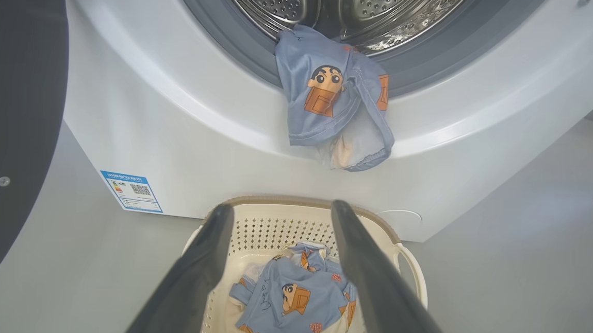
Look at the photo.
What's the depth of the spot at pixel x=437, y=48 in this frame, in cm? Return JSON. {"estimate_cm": 24.7}
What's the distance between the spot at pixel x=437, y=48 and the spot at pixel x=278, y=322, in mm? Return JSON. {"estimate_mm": 394}
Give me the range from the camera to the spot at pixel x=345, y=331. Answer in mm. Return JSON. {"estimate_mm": 367}
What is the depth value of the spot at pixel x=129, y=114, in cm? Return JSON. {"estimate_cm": 27.0}
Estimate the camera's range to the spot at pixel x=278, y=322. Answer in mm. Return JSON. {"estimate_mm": 356}
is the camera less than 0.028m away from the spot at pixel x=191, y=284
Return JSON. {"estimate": false}
